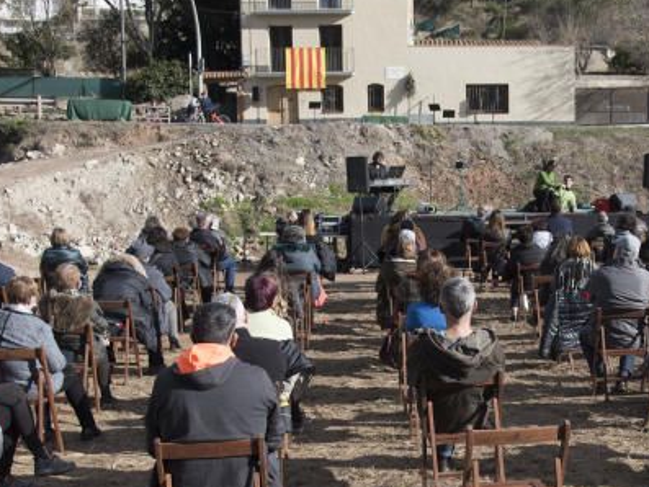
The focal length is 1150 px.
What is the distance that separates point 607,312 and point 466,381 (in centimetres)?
266

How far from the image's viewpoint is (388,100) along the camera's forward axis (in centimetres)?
4165

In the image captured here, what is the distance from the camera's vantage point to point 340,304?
558 inches

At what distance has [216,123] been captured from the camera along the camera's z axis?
34.0 metres

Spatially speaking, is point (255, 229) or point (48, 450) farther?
point (255, 229)

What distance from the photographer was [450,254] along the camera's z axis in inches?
669

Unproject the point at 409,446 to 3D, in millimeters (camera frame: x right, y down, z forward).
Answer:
(566, 1364, 7653)

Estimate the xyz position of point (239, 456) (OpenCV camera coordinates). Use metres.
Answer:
(-0.35, 0.89, 4.84)

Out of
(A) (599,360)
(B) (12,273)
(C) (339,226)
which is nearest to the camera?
(A) (599,360)

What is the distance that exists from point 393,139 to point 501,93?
34.1ft

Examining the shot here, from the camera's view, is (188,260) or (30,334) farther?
(188,260)

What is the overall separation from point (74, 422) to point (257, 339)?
2.57m

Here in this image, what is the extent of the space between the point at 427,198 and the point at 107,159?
7944 millimetres

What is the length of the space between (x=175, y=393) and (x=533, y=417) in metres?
3.90

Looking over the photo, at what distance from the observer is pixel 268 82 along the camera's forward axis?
141 ft

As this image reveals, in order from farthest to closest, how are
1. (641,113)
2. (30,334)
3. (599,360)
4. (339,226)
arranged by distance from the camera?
(641,113)
(339,226)
(599,360)
(30,334)

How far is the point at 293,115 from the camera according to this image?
4304cm

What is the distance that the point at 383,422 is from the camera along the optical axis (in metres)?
8.35

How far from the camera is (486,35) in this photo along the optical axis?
5762cm

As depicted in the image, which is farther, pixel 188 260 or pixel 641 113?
pixel 641 113

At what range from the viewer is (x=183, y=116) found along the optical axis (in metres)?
36.2

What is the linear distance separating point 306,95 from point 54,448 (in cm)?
3571

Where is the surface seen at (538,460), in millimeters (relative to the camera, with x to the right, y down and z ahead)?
(1359, 1382, 7179)
